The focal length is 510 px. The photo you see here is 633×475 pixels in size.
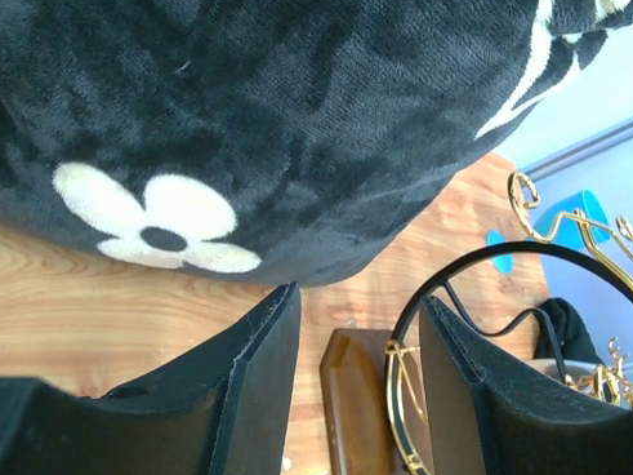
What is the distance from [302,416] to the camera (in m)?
0.45

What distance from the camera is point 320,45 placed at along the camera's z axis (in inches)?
8.38

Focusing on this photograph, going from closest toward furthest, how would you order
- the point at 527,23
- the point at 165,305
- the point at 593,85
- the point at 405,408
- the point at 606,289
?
the point at 527,23 → the point at 165,305 → the point at 405,408 → the point at 593,85 → the point at 606,289

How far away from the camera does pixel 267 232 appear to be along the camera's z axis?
0.966 ft

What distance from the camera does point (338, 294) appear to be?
537mm

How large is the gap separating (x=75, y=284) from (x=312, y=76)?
24.8cm

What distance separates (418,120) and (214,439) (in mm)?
210

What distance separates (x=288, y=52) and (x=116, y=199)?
0.391 ft

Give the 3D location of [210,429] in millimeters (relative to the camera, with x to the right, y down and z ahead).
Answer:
(-14, 25, 66)

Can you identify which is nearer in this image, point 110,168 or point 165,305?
point 110,168

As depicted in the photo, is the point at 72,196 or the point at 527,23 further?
the point at 72,196

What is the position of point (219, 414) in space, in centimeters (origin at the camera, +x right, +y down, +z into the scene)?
(-1.3, 2.4, 7.0)

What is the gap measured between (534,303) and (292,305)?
79.5 centimetres

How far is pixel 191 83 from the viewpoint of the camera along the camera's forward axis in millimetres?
229

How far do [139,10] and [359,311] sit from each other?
0.40m

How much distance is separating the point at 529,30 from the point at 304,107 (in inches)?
4.21

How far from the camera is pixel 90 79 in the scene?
0.748 ft

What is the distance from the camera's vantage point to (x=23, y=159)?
10.31 inches

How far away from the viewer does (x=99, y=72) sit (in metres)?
0.23

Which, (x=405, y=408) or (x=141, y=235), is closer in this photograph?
(x=141, y=235)

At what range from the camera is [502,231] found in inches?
33.38

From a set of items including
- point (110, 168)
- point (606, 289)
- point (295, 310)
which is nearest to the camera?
point (295, 310)

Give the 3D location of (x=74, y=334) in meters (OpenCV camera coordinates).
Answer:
(-0.166, 0.067, 0.359)
